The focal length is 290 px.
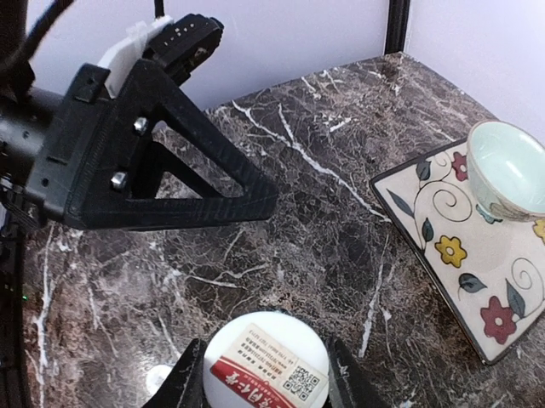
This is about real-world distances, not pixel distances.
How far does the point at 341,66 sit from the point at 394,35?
16.7 cm

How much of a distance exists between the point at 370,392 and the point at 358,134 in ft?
1.063

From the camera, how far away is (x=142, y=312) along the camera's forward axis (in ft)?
0.791

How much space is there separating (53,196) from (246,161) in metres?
0.076

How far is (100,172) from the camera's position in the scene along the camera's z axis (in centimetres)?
8.8

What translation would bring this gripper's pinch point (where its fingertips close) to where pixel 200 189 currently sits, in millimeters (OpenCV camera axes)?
(-45, -63, 107)

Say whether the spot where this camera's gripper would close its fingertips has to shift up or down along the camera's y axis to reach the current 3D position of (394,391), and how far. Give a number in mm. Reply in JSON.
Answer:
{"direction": "down", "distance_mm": 93}

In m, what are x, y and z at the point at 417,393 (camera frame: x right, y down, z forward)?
(0.120, 0.148, 0.174)

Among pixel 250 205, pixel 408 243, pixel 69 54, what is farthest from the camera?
pixel 69 54

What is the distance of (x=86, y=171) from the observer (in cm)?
8.6

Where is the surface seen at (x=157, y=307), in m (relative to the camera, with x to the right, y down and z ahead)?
(-0.098, 0.093, 0.243)

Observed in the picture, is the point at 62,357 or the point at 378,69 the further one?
the point at 378,69

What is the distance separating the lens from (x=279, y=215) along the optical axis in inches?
11.28

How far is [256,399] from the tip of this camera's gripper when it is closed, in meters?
0.023

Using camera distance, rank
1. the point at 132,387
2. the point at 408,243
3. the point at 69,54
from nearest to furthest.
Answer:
the point at 132,387 < the point at 408,243 < the point at 69,54

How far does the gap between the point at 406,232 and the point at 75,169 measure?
0.248m

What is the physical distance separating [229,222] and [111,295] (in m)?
0.211

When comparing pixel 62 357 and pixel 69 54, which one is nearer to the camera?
pixel 62 357

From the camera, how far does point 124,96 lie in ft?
0.298

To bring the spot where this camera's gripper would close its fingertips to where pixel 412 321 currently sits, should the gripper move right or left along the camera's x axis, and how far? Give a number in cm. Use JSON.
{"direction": "right", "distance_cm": 12.3}

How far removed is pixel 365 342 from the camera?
0.206m

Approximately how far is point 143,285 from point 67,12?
1.123ft

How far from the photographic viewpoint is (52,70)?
29.1 cm

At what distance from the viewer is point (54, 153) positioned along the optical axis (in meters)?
0.090

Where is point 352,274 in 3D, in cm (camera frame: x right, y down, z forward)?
(7.7, 6.1, 24.2)

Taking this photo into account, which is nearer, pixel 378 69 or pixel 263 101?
pixel 263 101

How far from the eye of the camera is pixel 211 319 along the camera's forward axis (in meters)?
0.233
